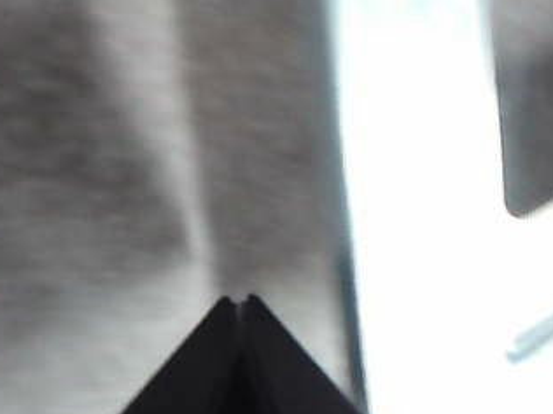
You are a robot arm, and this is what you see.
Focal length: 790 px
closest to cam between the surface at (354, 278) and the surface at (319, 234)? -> the surface at (354, 278)
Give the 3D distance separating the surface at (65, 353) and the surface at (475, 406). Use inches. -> approximately 2.6 inches
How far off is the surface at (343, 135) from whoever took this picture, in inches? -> approximately 4.1 inches
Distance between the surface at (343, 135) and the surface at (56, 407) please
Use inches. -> approximately 2.6 inches
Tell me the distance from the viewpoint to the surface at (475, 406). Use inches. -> approximately 5.2 inches
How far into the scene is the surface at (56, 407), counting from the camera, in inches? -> approximately 5.1 inches
